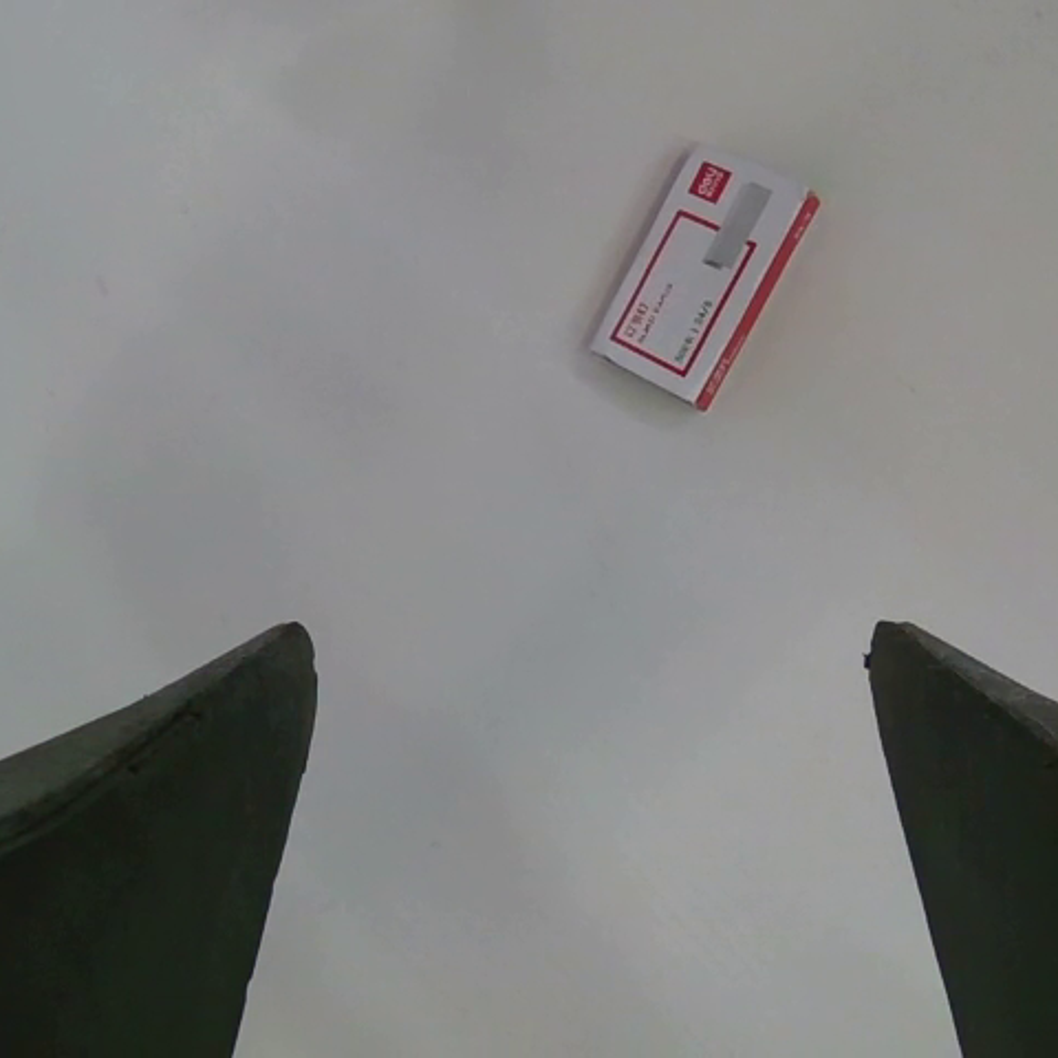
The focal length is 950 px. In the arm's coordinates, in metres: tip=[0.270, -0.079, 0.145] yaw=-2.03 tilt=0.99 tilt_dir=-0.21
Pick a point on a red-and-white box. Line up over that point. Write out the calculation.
Red-and-white box: pixel (737, 210)
Spot straight below the gripper: (760, 621)
Error right in the image: about -0.004 m
Error up in the image: about 0.119 m
Image right, in the arm's axes = (cos(yaw), sin(yaw)) = (cos(-2.03), sin(-2.03)) = (-0.443, -0.896)
Image up, in the arm's axes = (-sin(yaw), cos(yaw)) = (0.896, -0.443)
Move = error right * image right + error up * image up = -0.004 * (-0.443, -0.896) + 0.119 * (0.896, -0.443) = (0.108, -0.049) m
Target = tip + move = (0.270, -0.079) + (0.108, -0.049) = (0.378, -0.128) m
Distance to move = sqrt(0.108^2 + (-0.049)^2) = 0.119 m
Lined up to begin with (within 0.02 m)? 0.119 >= 0.02, so no
